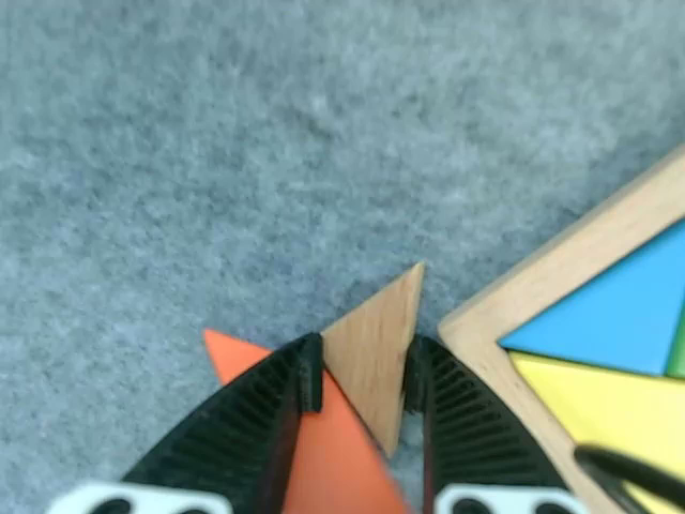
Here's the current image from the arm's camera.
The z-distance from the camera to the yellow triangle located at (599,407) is 11 cm.
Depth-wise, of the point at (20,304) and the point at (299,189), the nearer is the point at (299,189).
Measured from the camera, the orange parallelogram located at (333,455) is 12 cm away.
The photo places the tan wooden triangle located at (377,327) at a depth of 11 cm.
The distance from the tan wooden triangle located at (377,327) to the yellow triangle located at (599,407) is 5 cm.
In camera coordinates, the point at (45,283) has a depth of 13 cm.
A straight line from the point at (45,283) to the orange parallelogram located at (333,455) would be 9 cm long.
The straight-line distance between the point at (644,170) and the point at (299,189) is 7 cm.
